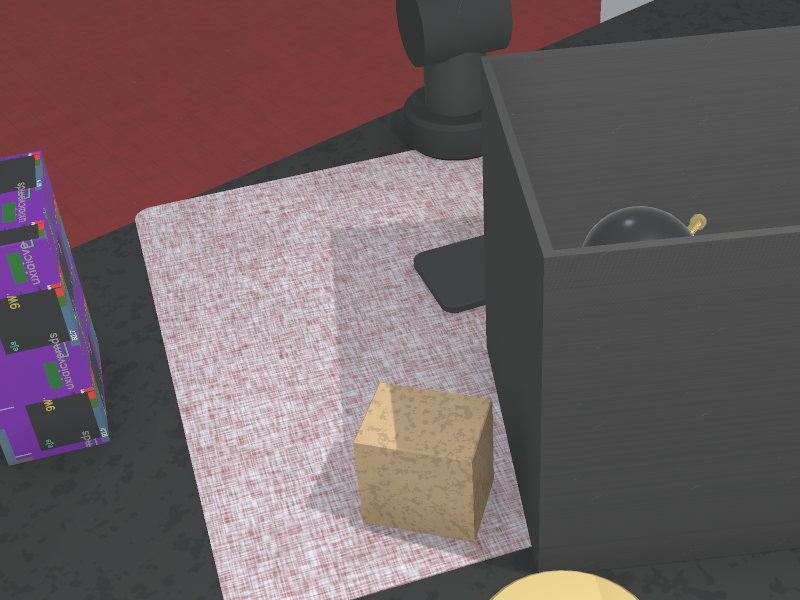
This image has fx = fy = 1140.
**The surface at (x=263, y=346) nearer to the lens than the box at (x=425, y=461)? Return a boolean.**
False

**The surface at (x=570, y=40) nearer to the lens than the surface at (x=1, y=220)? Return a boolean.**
False

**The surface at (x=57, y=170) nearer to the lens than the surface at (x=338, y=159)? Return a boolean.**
False

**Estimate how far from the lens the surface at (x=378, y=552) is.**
65.5 centimetres

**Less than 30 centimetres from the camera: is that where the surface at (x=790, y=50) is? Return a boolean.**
False

